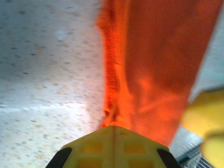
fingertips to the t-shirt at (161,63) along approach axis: 9.6 centimeters
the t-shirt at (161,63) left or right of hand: right
